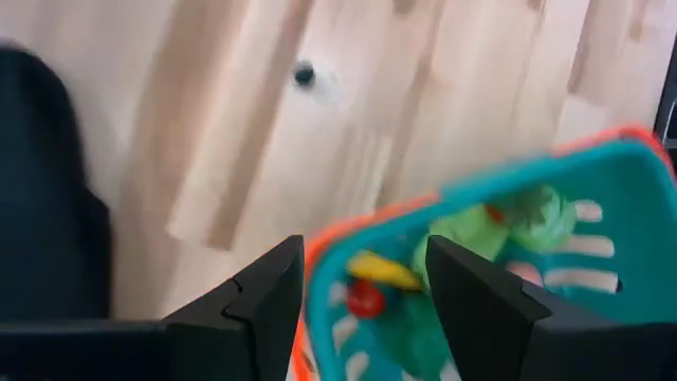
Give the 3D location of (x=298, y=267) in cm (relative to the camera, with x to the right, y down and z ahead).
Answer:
(-1.1, 2.0, 9.1)

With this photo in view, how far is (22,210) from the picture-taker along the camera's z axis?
7.53 inches

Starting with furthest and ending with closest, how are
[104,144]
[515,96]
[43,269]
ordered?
1. [515,96]
2. [104,144]
3. [43,269]

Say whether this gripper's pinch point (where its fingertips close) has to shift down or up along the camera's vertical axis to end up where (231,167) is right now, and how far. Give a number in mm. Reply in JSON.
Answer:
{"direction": "up", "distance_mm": 37}

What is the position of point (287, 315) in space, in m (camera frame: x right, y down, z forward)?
(-0.013, 0.030, 0.082)

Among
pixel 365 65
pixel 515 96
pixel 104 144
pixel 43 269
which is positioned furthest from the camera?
pixel 515 96

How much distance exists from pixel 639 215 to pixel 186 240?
292 mm

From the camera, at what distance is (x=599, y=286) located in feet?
0.83

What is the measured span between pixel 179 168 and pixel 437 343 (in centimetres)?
20.4

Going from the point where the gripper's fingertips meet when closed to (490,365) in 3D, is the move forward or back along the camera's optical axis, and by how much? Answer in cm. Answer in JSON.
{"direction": "back", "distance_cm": 3.8}

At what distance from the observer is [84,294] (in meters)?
0.20

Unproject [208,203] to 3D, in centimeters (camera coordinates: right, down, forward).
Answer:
(-9.0, 0.7, 23.4)

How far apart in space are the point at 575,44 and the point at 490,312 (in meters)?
0.32

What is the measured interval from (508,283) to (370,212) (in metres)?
0.18

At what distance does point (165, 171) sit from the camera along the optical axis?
22.9cm

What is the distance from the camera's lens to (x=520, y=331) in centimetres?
6.1

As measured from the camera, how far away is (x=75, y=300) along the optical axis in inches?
7.64

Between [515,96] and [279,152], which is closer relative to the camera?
[279,152]

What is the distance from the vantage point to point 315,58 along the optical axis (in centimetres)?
24.9

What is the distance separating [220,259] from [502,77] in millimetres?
260

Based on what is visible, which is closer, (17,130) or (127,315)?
(17,130)

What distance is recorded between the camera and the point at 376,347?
252 millimetres

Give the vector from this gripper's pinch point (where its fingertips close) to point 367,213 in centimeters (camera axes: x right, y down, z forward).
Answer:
(1.0, -0.4, 14.6)

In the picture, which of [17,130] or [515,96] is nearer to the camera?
[17,130]

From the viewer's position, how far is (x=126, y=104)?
22.5 cm

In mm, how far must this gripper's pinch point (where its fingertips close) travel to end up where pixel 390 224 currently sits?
46

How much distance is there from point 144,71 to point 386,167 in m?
0.18
